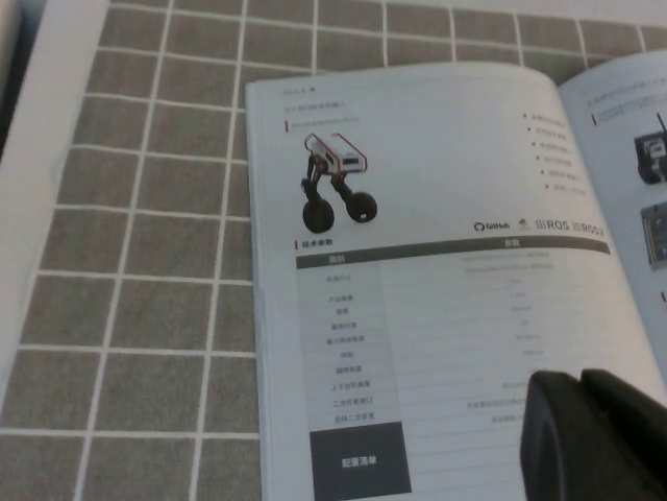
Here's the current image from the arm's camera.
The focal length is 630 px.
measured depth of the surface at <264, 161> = 390 millimetres
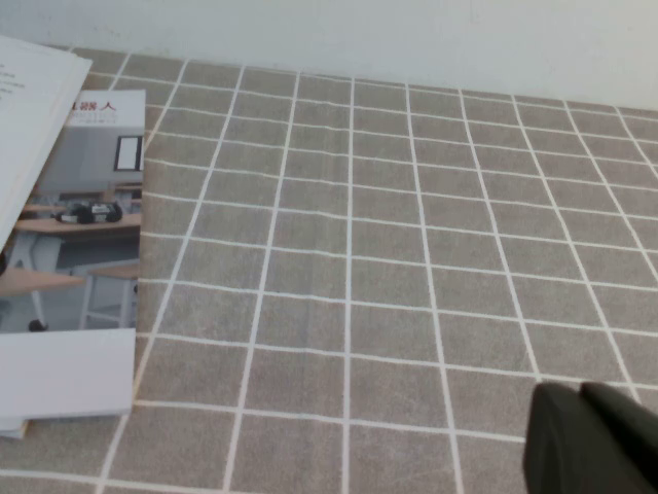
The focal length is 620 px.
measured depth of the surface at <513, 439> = 293 millimetres
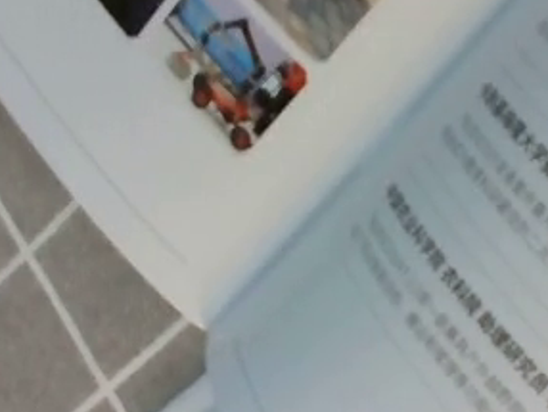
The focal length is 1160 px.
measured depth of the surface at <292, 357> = 274 millimetres
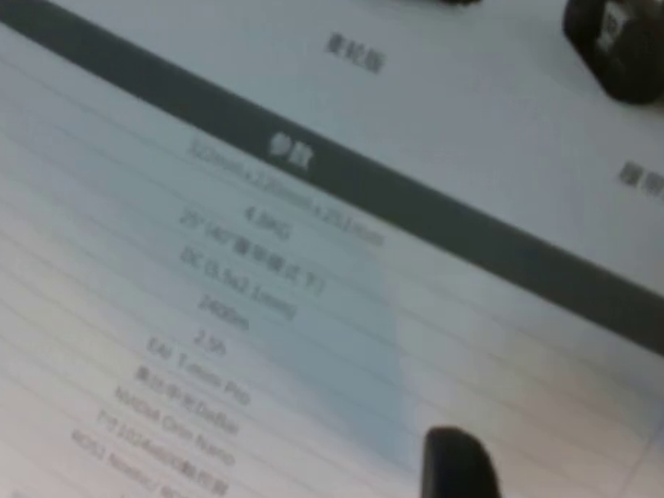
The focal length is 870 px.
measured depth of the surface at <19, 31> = 157 millimetres
